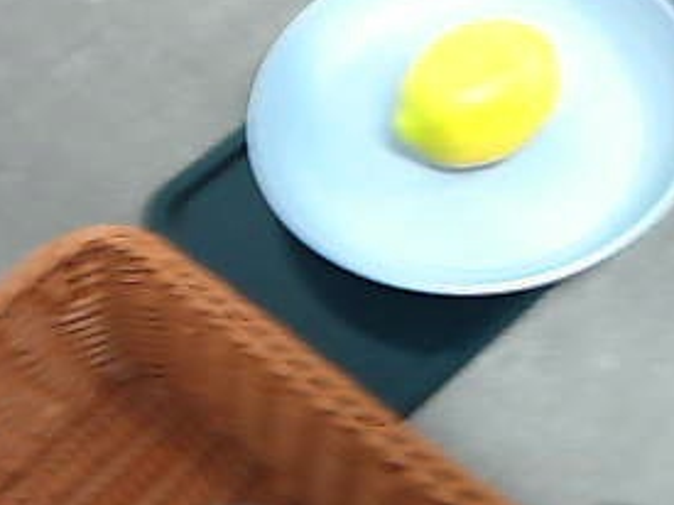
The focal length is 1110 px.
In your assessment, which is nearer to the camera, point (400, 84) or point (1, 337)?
point (1, 337)

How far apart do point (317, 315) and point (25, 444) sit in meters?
0.13

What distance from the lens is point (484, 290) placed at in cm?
44.8

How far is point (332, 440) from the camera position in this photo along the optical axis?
1.262 feet

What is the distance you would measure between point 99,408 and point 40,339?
0.04 m

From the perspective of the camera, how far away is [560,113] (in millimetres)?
507

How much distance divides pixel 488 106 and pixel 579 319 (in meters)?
0.10

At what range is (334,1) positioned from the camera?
550 millimetres

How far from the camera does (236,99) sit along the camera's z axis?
0.56 meters

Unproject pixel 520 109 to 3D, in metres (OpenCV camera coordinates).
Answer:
(0.078, -0.061, 0.470)

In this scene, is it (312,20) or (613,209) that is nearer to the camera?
(613,209)

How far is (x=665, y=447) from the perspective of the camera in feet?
1.36

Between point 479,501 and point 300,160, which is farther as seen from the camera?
point 300,160

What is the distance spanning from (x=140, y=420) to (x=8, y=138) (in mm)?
185

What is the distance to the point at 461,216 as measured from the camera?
48.6cm

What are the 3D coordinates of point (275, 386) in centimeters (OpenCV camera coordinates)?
(-2.2, 4.8, 39.7)

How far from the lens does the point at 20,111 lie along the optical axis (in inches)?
22.65
